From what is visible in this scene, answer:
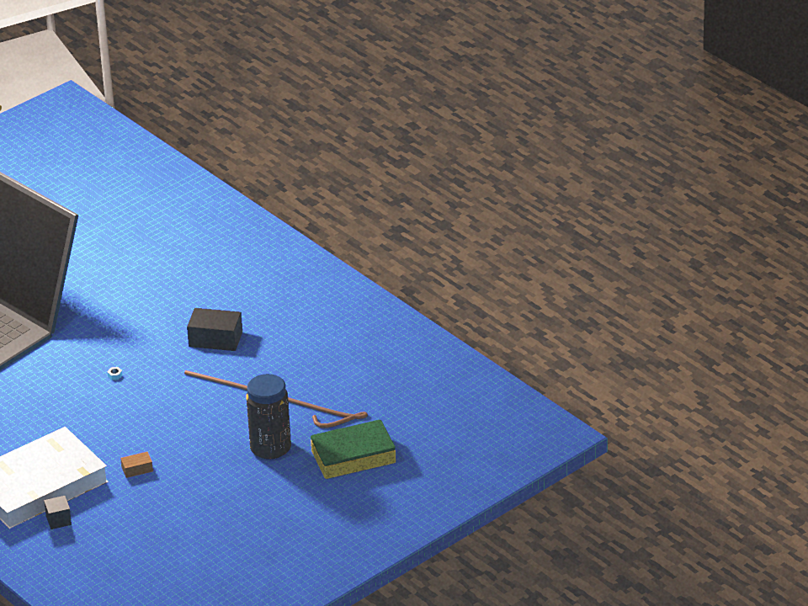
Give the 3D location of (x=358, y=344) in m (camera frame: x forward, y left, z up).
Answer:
(5.320, 0.070, -0.065)

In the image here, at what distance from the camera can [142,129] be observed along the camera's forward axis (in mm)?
5817

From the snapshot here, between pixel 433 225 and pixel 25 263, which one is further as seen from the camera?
pixel 433 225

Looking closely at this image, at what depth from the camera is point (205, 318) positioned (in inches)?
209.40

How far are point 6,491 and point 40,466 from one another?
7.1 cm

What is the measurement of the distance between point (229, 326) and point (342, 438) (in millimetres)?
322

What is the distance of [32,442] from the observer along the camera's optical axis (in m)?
5.10

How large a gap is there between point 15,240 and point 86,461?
475mm

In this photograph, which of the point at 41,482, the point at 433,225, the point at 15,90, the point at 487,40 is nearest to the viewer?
the point at 41,482

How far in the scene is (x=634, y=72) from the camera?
7.05 m

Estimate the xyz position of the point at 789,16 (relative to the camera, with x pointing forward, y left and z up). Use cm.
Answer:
(684.5, -76.8, 57.2)

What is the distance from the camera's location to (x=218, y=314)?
5.33 m

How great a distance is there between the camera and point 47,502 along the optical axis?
499.1 centimetres

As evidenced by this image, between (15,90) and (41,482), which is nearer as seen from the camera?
(41,482)

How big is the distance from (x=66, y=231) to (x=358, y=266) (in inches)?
51.91

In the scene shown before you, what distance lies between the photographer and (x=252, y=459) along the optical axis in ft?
16.75

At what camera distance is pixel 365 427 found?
16.753 ft
